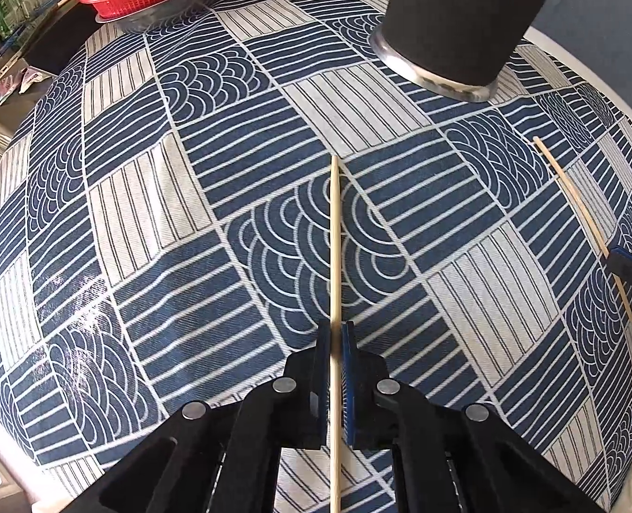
[request] Tell me the distance from the viewpoint to the point at (414, 237). Measure in centimetres.
[reply] ~14.3 centimetres
[request] From the point at (474, 44), how far is the point at (485, 52), in centimetres?
[reply] ~1.2 centimetres
[request] What distance is the point at (264, 286) from the camera at, in centimetres?
[reply] ~13.4 centimetres
